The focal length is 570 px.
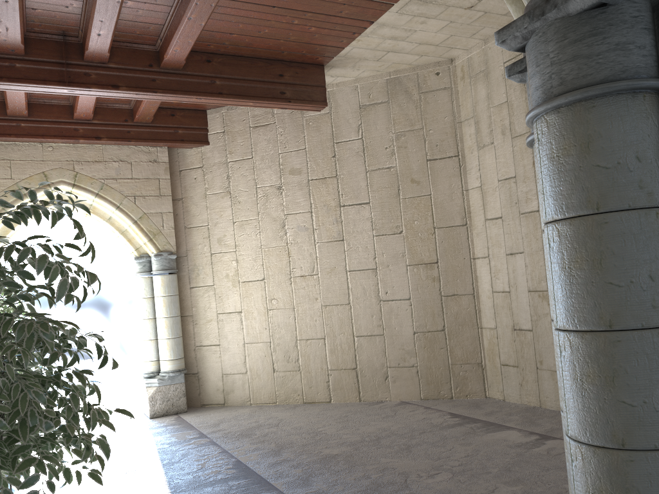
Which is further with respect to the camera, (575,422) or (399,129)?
(399,129)

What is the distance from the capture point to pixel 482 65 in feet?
17.3

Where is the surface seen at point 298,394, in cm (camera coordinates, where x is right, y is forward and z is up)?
(-33, 610, -130)

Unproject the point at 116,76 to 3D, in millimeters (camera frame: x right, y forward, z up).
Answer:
(-1711, 4585, 1588)

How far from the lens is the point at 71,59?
174 inches

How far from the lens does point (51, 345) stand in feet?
5.56

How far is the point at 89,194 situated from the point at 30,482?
4.90 metres

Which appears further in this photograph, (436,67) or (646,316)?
(436,67)

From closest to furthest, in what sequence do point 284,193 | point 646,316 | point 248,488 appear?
1. point 646,316
2. point 248,488
3. point 284,193

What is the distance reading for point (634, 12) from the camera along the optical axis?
3.64 feet

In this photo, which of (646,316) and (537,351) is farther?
(537,351)

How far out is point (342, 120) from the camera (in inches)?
234

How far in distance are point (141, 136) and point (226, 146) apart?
35.2 inches

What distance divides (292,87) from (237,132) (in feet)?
4.07

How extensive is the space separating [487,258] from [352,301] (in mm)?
1425

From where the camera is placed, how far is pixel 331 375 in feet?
19.6

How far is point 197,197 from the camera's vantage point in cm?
647

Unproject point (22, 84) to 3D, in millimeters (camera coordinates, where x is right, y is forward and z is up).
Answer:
(-2304, 4275, 1418)

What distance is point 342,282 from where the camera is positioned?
5951 mm

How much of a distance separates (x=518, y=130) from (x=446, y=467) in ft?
9.69

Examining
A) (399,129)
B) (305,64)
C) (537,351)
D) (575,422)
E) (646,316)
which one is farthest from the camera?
(399,129)

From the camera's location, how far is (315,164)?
19.8 feet

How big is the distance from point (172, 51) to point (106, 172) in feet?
6.73
